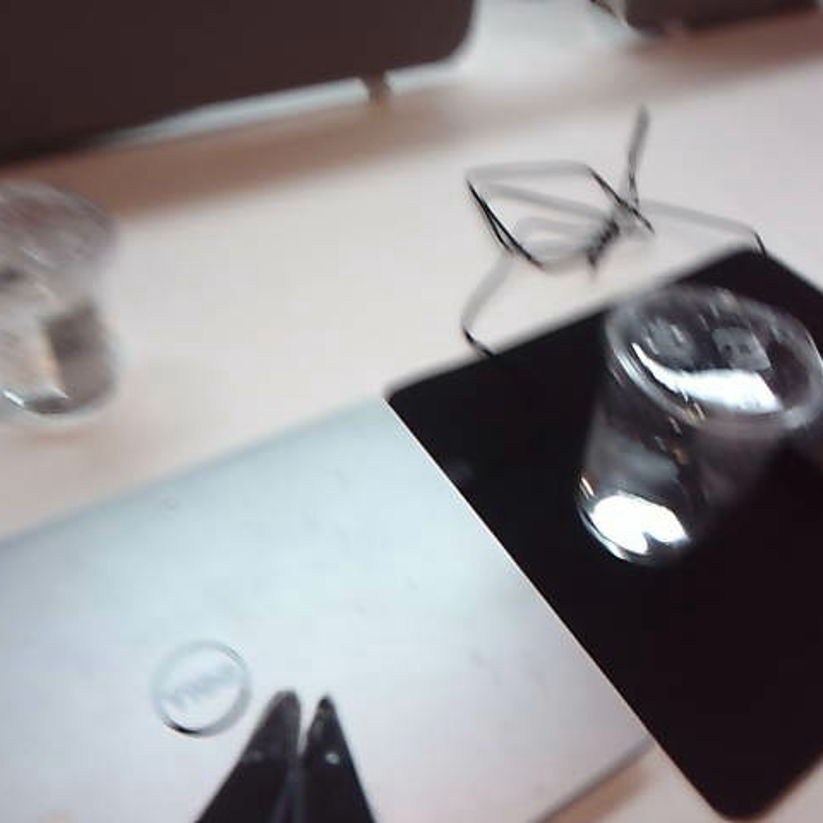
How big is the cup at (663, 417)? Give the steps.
Physical size ≈ 13.8 cm
Endpoints: (579, 506), (768, 307)
Size in the image = √((768 - 579)² + (506 - 307)²) = 274 px
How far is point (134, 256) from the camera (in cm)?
56.8
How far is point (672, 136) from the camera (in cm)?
75.8
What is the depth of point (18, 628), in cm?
35.0
